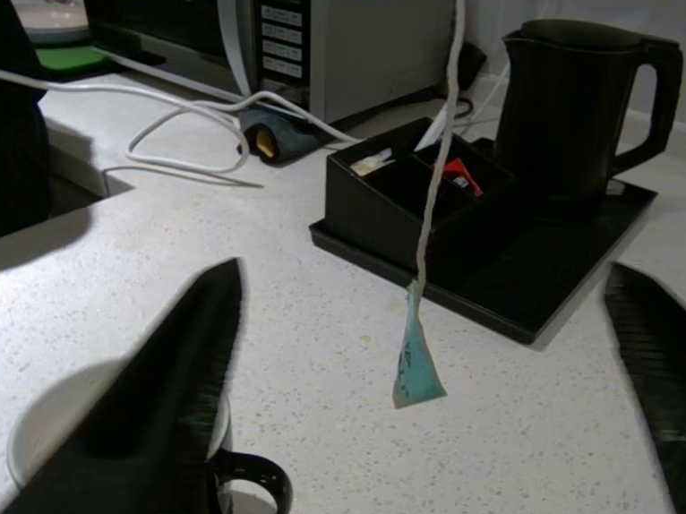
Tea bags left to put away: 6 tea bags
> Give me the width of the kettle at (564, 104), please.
7.0 in.
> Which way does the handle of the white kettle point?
The kettle is black, not white, and its handle points to the right.
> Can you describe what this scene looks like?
A pale speckled counter holds a black tray with a kettle and a divided holder, and a microwave stands behind it. A string with a blue-green paper tag hangs in the middle, and a white cable lies across the back left. Two dark gripper fingers reach in from the sides, with the left one in front of a mug.
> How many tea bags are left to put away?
6 tea bags
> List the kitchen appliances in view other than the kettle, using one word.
Microwave
